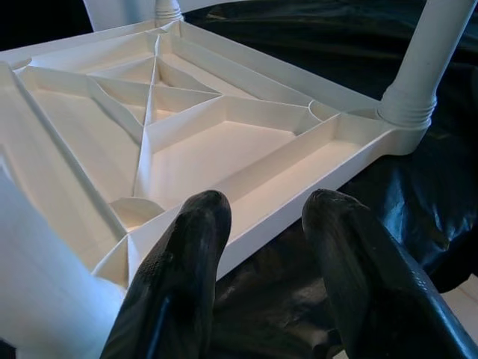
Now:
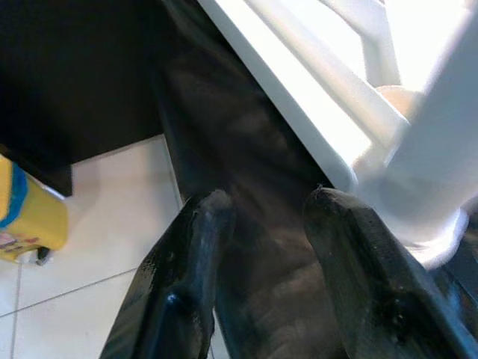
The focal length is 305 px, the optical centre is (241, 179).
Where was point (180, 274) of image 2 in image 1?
on the gripper
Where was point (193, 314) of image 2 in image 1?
on the gripper
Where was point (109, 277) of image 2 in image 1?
out of view
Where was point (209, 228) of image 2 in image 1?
on the gripper
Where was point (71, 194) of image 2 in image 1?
out of view
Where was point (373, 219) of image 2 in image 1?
on the gripper
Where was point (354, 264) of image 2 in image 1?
on the gripper
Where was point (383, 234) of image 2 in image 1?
on the gripper
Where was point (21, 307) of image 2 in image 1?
out of view
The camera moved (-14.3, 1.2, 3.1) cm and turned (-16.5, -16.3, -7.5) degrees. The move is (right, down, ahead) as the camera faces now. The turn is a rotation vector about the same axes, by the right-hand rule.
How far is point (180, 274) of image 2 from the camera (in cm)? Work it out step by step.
Match in image 1: it moves with the camera, so can't triangulate
Estimated depth ≈ 6.2 cm
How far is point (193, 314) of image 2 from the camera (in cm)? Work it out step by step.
Match in image 1: it moves with the camera, so can't triangulate
Estimated depth ≈ 6.2 cm
